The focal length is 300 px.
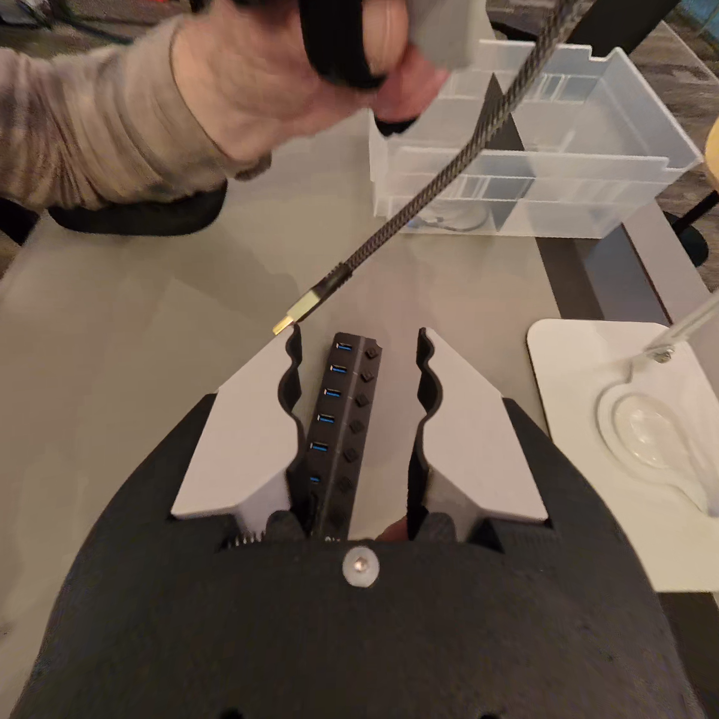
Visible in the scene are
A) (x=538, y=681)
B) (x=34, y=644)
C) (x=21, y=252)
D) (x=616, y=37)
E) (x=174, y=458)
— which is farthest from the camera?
(x=616, y=37)

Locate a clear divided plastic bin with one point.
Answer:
(564,167)

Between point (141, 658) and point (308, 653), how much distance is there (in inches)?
0.87

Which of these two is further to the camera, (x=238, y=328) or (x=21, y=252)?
(x=21, y=252)

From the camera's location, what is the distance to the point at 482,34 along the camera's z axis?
83.3cm

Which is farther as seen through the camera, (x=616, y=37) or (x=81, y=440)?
(x=616, y=37)

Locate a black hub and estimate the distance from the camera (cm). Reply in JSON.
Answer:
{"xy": [346, 420], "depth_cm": 24.2}

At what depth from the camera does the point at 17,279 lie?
0.999ft

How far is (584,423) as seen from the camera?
26.6 centimetres

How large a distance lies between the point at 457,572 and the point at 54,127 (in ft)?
1.415

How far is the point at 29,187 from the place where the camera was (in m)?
0.286

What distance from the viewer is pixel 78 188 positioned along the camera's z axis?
30.2 cm

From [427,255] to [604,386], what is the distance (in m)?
0.218

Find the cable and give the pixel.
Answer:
(447, 167)

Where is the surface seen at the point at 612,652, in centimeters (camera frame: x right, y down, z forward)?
(3.6, 4.1, 4.3)

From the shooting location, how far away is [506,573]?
0.161 ft

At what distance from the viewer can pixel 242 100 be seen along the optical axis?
0.157 m

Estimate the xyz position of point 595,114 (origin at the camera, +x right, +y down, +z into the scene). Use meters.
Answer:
(0.301, -0.312, 0.385)

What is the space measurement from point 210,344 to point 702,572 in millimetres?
434

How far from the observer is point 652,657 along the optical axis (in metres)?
0.044

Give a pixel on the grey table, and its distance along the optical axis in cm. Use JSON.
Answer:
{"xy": [136, 350], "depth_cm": 28.0}
